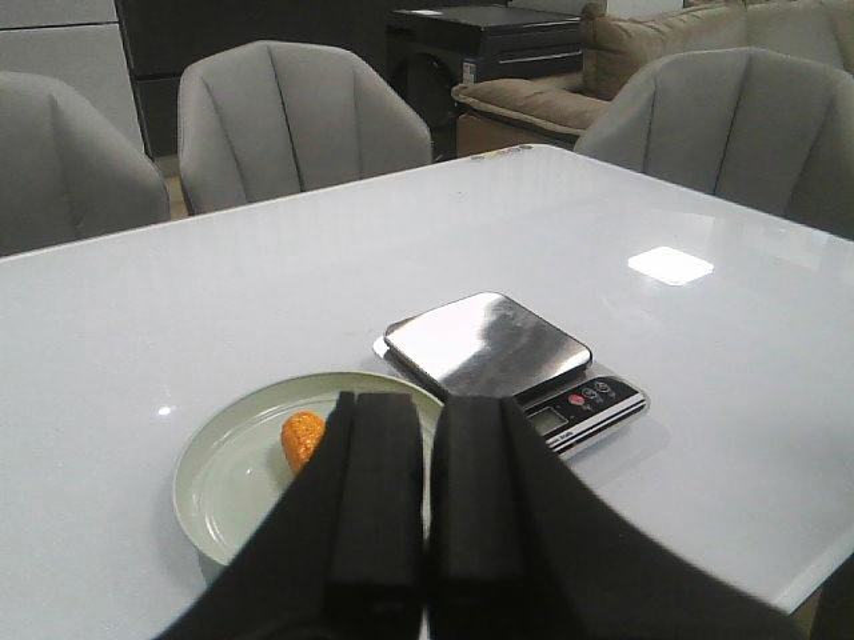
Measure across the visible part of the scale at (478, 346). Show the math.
Physical span ~ 19.5 cm
Edge pixels: (421, 314), (610, 433)
Span in pixels = sqrt((610 - 421)**2 + (433 - 314)**2) = 223 px
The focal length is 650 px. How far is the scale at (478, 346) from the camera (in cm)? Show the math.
Distance = focal length * physical span / span in pixels = 650 * 19.5 / 223 = 56.8 cm
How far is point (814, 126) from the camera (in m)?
1.081
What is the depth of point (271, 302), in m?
0.694
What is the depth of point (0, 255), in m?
1.025
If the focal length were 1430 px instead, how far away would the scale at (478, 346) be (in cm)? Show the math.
Distance = focal length * physical span / span in pixels = 1430 * 19.5 / 223 = 125.0 cm
